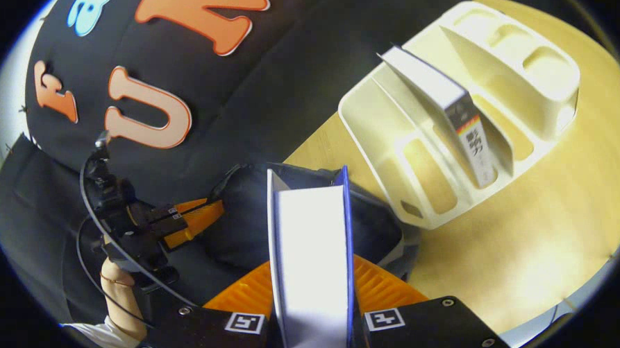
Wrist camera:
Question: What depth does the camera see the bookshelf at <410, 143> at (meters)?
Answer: ~0.445 m.

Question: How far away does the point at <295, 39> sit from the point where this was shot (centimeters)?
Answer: ~45.0 cm.

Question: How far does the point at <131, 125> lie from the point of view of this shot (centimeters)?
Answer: ~49.6 cm.

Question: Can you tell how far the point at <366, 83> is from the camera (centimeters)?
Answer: ~35.0 cm.

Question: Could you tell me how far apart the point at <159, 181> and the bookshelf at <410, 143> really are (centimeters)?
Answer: ~81.9 cm.

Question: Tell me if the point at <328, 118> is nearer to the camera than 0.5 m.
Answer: No.

